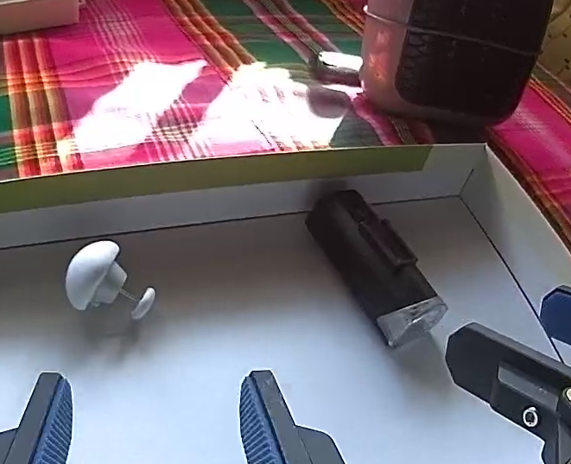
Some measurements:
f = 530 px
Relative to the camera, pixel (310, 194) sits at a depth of 23.2 cm.
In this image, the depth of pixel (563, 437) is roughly 9.9 cm.
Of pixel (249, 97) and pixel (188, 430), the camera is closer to pixel (188, 430).
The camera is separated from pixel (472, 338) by 14.0 cm.
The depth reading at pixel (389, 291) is 19.6 cm.
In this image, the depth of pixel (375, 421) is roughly 17.9 cm.
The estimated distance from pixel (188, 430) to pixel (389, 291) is 8.8 cm.
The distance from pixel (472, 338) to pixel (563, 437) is 4.5 cm.
